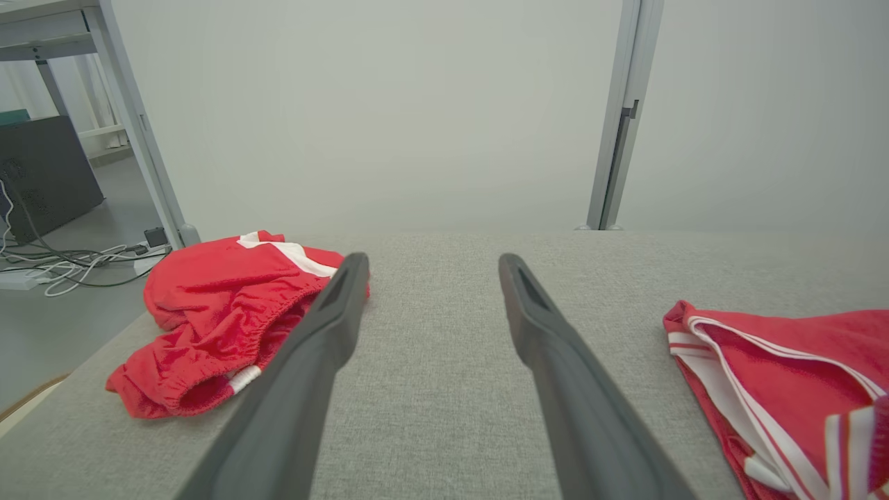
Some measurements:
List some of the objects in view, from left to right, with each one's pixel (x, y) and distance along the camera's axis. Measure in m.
- white power strip: [142, 266]; 1.133 m
- folded red shirt: [225, 307]; 0.284 m

